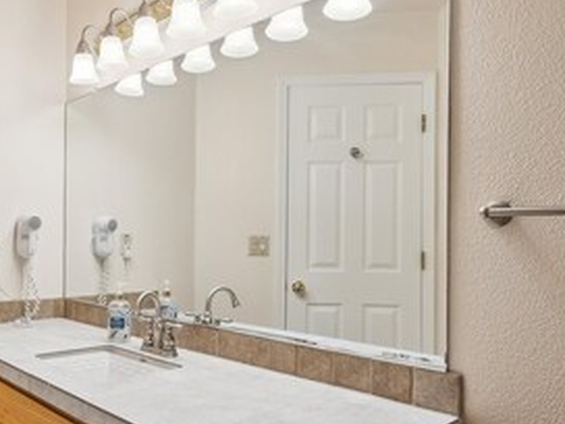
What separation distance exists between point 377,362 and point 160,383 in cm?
53

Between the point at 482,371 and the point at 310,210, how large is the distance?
1.86 ft

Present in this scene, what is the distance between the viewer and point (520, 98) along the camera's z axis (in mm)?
1171

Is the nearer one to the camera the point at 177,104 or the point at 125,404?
the point at 125,404

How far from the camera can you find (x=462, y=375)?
1.21 meters

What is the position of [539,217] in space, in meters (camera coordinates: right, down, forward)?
(0.46, 0.01, 1.14)

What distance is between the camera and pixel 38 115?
7.08ft

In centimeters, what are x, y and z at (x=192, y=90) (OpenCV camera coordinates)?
(-33, -42, 179)

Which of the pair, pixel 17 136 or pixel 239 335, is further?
pixel 17 136

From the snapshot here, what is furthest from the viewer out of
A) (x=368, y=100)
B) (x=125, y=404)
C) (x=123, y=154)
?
(x=123, y=154)

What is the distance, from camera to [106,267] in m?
2.08

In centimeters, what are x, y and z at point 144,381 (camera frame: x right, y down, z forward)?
(-37, 45, 130)

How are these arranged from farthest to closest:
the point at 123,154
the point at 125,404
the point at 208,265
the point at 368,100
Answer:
the point at 123,154, the point at 208,265, the point at 368,100, the point at 125,404

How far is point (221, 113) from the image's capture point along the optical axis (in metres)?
1.71

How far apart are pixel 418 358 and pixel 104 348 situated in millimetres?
1036

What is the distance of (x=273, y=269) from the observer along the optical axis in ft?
5.13

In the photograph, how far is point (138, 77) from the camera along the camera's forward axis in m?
1.96

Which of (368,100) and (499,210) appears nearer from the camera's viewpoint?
(499,210)

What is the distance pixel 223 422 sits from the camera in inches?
40.7

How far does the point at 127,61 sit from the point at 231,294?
1.02 metres

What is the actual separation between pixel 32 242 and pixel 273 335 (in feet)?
3.91

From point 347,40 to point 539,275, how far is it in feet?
2.34

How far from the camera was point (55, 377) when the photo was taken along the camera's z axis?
4.09 ft
